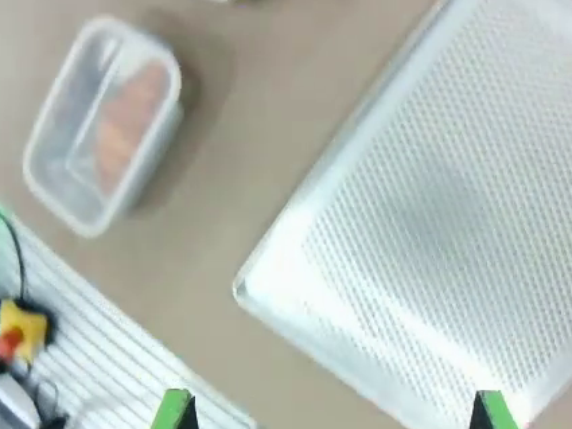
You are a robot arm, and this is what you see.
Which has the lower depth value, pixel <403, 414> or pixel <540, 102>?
pixel <540, 102>
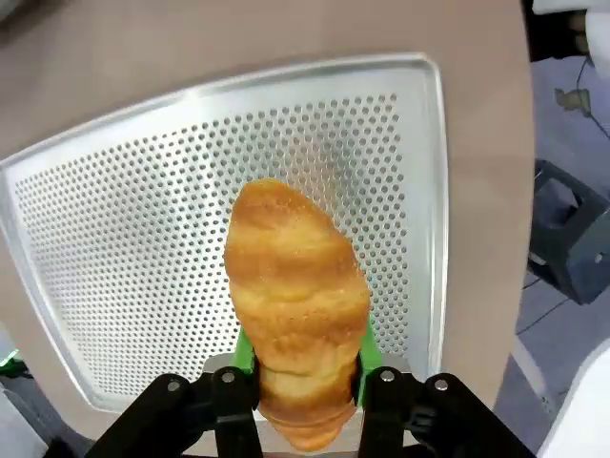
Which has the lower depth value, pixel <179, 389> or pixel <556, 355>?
pixel <179, 389>
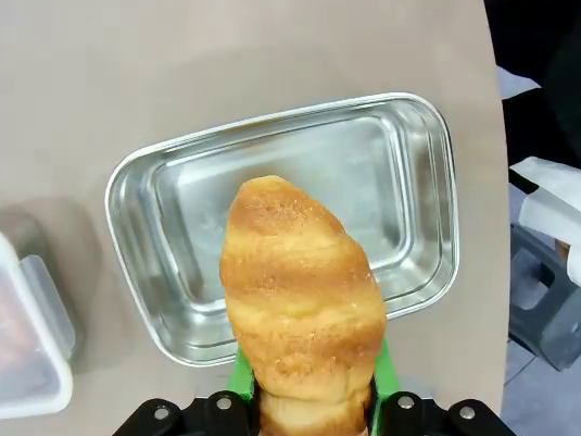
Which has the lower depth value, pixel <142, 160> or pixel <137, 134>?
pixel <142, 160>
